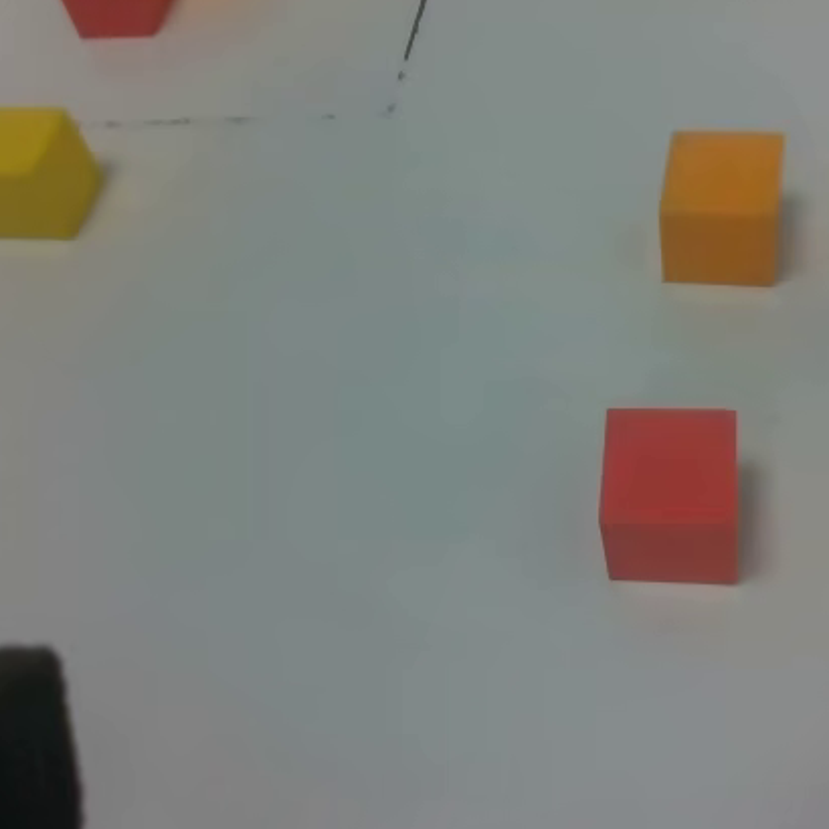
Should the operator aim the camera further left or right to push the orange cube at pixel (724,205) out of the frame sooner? left
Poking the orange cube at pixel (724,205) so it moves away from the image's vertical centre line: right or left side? left
